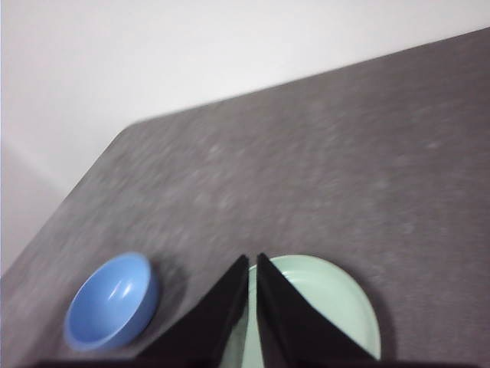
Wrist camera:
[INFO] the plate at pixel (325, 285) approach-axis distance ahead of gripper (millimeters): 208
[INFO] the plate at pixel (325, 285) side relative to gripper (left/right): right
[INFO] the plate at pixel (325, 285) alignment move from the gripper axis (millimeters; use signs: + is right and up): (81, -170)
